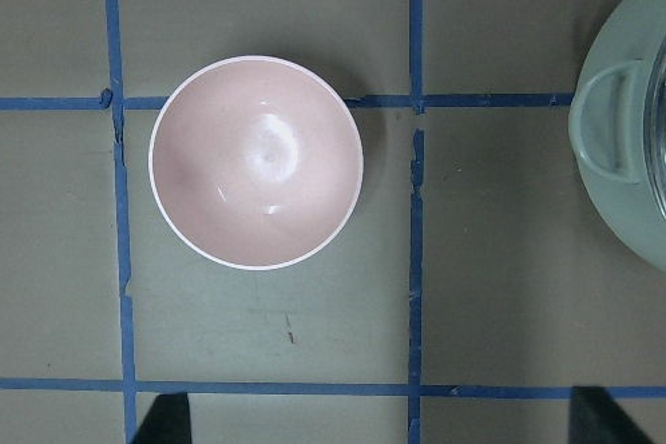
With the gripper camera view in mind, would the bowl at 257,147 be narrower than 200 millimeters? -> Yes
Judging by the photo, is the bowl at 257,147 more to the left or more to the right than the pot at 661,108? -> Left
